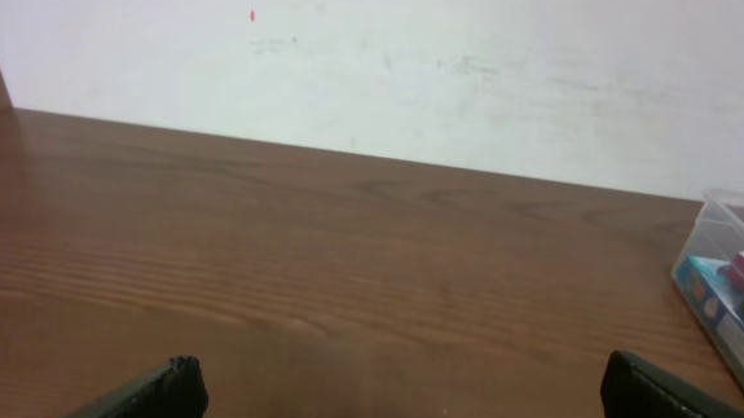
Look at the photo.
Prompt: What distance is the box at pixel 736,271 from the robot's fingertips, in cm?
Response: 39.6 centimetres

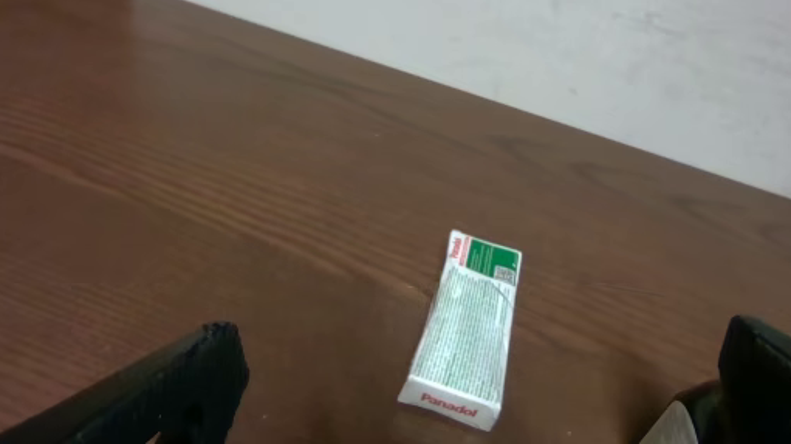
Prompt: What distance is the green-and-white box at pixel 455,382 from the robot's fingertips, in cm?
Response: 17.3 centimetres

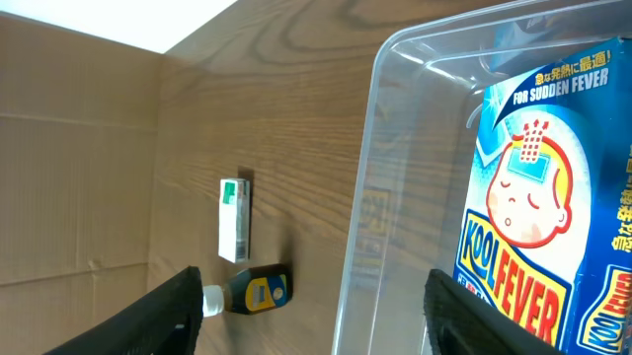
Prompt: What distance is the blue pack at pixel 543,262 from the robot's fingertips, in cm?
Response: 11.2 centimetres

